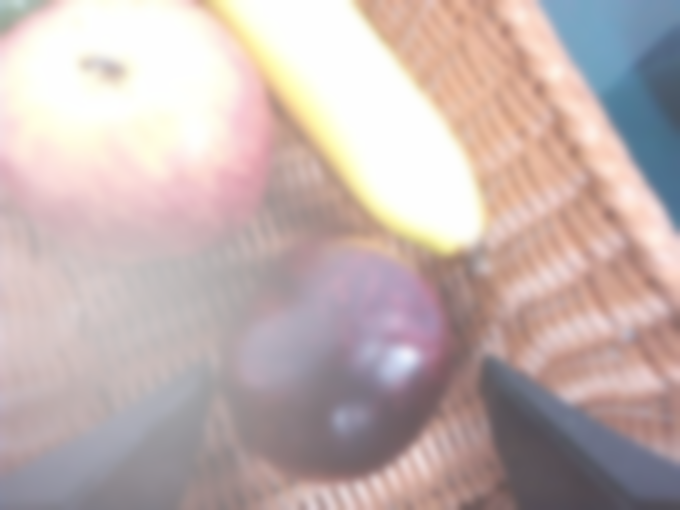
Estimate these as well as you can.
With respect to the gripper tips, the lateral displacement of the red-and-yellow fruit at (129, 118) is 2 inches to the left.
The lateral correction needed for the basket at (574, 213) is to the right.
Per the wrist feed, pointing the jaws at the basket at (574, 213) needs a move up.
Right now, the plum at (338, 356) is 1 inch from the gripper tips.
